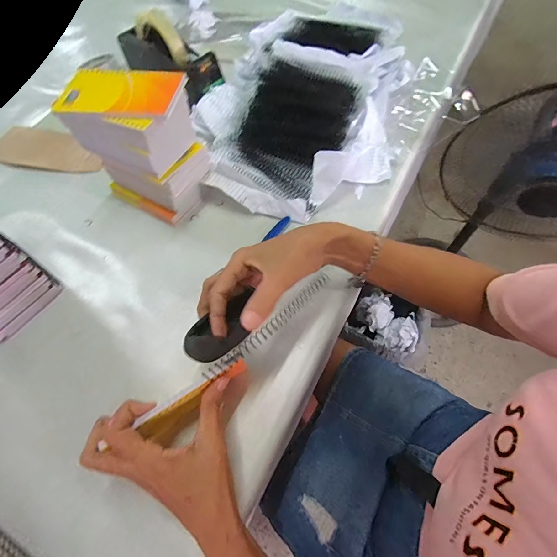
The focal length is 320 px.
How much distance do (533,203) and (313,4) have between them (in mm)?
661

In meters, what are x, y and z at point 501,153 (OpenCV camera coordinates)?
(0.476, -0.266, 0.682)

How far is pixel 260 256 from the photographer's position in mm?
296

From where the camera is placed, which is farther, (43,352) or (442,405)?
(442,405)

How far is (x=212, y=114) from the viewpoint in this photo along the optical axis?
1.689ft

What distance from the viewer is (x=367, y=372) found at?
518mm

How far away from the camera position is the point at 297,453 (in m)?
0.507

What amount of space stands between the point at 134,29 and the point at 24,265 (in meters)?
0.446

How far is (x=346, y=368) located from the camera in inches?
21.63

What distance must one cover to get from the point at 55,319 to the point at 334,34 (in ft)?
2.303

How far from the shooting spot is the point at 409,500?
0.350m

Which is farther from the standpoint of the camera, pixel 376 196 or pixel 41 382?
pixel 376 196

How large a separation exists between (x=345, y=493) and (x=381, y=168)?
45.7 cm

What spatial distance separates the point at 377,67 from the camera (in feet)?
1.766

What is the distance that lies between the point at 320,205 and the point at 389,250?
14.8 centimetres

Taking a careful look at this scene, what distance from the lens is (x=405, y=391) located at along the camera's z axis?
19.18 inches

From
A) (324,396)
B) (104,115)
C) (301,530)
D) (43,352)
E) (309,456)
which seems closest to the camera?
(104,115)

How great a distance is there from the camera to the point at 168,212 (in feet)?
1.491

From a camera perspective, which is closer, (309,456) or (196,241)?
(196,241)

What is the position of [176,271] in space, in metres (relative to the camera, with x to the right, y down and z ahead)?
(-0.135, -0.009, 0.425)

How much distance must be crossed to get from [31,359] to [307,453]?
0.397 m

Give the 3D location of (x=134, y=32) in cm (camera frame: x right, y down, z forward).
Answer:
(-24.5, -42.1, 54.7)

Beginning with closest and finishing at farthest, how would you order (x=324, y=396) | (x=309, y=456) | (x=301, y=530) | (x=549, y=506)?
(x=549, y=506)
(x=301, y=530)
(x=309, y=456)
(x=324, y=396)
